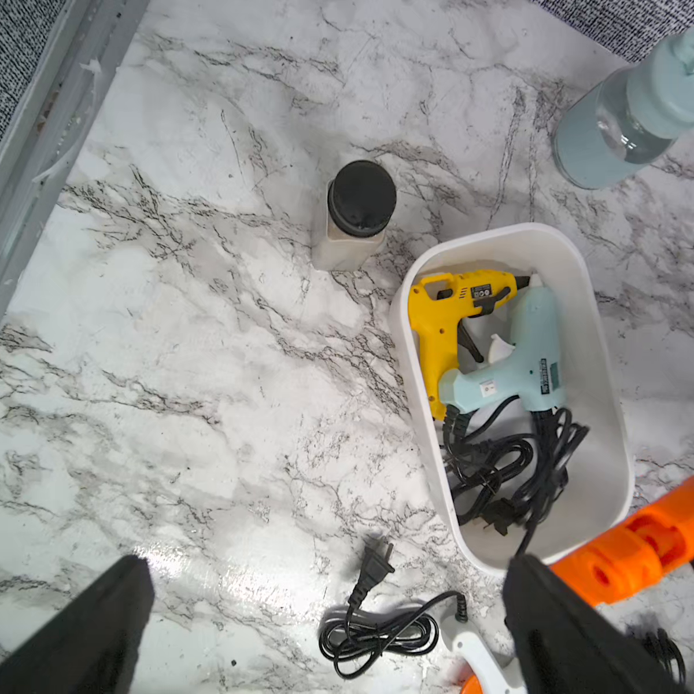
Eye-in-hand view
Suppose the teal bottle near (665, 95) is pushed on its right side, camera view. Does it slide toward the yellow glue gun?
Yes.
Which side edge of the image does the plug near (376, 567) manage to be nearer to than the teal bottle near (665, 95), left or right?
Left.
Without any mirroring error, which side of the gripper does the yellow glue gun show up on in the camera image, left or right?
Right.
